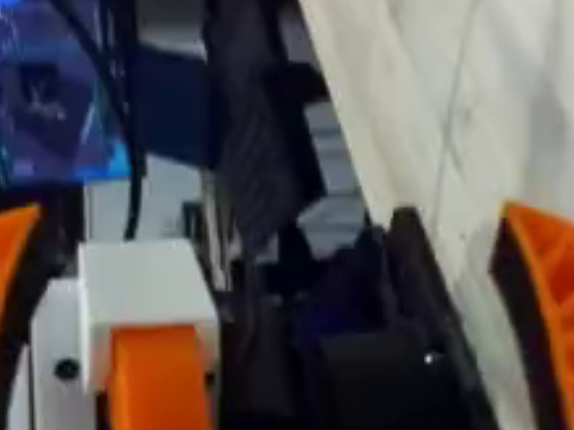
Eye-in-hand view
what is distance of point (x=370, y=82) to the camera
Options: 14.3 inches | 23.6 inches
23.6 inches
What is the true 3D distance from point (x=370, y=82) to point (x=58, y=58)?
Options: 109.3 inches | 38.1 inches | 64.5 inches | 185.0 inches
64.5 inches
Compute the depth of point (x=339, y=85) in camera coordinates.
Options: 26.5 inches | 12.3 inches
26.5 inches
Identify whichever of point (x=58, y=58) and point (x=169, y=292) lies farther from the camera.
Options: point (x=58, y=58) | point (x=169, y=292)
point (x=58, y=58)
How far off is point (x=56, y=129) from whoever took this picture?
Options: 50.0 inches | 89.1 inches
89.1 inches
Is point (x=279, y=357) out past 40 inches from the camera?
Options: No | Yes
No
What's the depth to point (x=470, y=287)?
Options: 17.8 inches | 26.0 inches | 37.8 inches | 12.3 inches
17.8 inches
